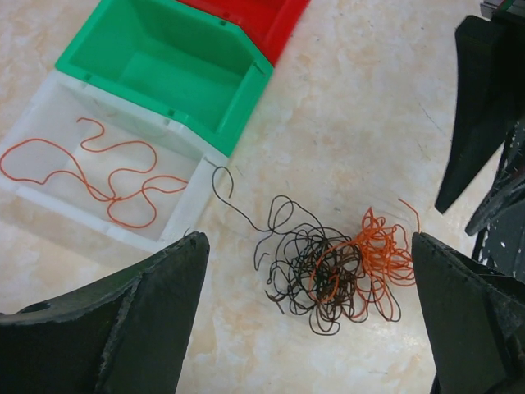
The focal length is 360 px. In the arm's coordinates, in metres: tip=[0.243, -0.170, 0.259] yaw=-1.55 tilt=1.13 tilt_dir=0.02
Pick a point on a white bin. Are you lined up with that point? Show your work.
White bin: at (66, 100)
Where the gripper would land if it went straight down: (306, 271)
Offset right in the image ~ -0.243 m
Offset up in the image ~ 0.165 m
Image right, in the arm's axes = (cos(yaw), sin(yaw)) = (cos(-1.55), sin(-1.55)) = (0.021, -1.000)
Image up, in the arm's axes = (-sin(yaw), cos(yaw)) = (1.000, 0.021)
Move = offset right * image right + offset up * image up = -0.243 * (0.021, -1.000) + 0.165 * (1.000, 0.021) = (0.160, 0.246) m
New position = tip + move = (0.243, -0.170) + (0.160, 0.246) = (0.403, 0.076) m
Distance to move = sqrt(0.160**2 + 0.246**2) = 0.293 m
Lined up (within 0.02 m)? 0.293 >= 0.02, so no
